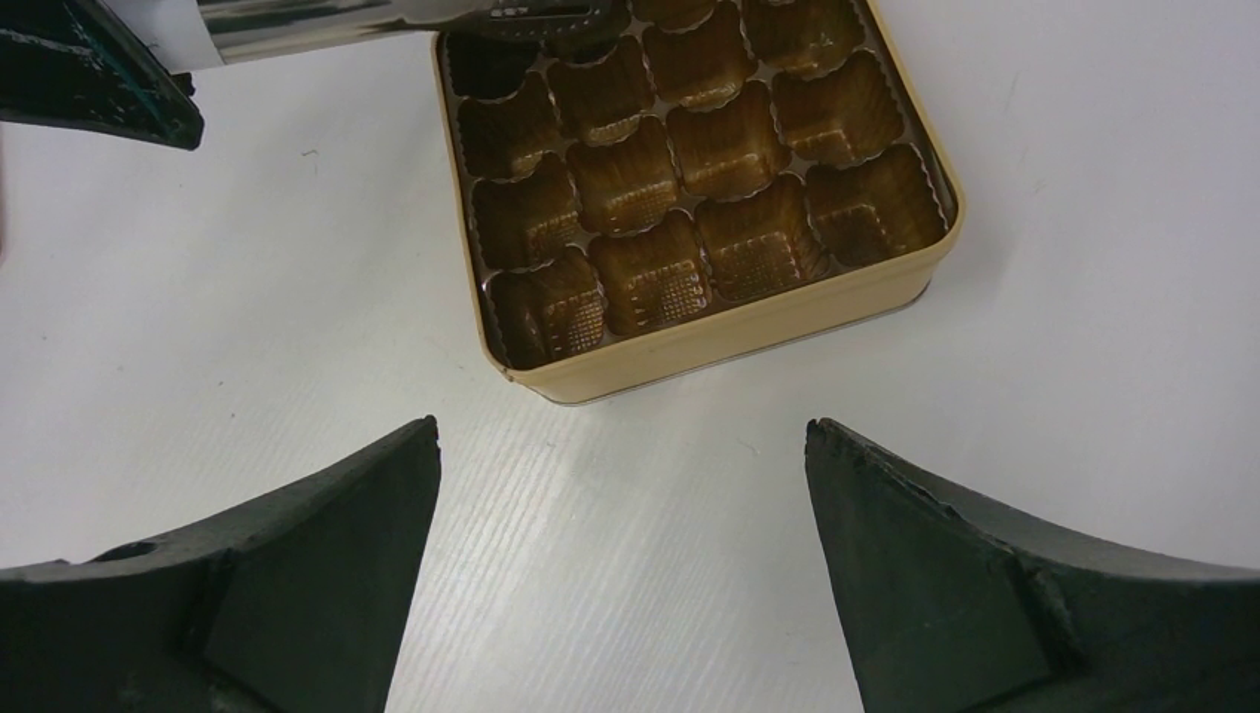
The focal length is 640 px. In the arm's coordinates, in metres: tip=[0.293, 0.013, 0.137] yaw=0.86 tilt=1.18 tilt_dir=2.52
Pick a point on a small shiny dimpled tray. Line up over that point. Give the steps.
Small shiny dimpled tray: at (710, 201)
Going straight down, the gripper lands at: (685, 481)
Offset right in the picture ~ 0.019 m
Offset up in the picture ~ 0.098 m
Picture right, in the arm's axes = (cos(yaw), sin(yaw)) = (cos(0.86), sin(0.86)) = (0.652, 0.758)
Picture up, in the arm's axes = (-sin(yaw), cos(yaw)) = (-0.758, 0.652)
Move = offset right * picture right + offset up * picture up = 0.019 * (0.652, 0.758) + 0.098 * (-0.758, 0.652) = (-0.062, 0.078) m
Goal = tip + move = (0.293, 0.013) + (-0.062, 0.078) = (0.231, 0.091) m
Length of the move = sqrt((-0.062)**2 + 0.078**2) = 0.100 m
Lined up before the move (within 0.02 m)? 0.100 >= 0.02, so no
